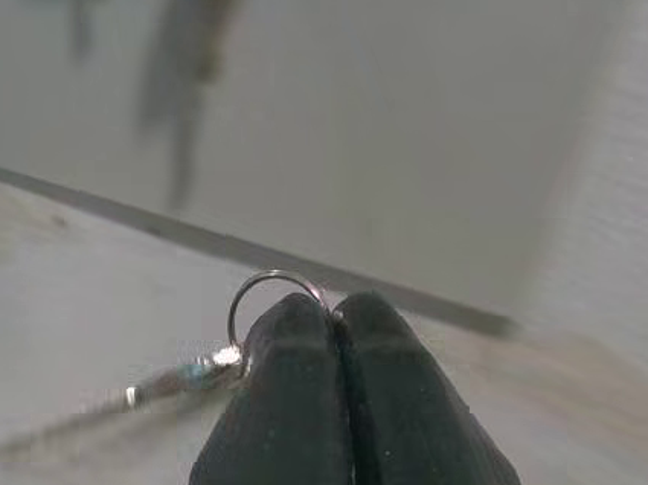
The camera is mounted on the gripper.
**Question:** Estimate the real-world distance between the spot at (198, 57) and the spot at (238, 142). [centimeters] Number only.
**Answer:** 3.3

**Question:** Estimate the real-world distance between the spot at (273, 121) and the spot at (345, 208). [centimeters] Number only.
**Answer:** 4.0

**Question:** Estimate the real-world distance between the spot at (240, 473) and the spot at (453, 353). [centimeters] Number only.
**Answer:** 17.7

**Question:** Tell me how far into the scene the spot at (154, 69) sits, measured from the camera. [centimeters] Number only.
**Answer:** 23.1

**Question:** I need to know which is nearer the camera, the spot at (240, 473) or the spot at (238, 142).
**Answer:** spot at (240, 473)

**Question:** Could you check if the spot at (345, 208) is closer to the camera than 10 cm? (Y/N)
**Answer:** N.

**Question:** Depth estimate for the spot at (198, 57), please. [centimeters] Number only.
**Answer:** 22.4

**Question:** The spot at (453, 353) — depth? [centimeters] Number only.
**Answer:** 22.6

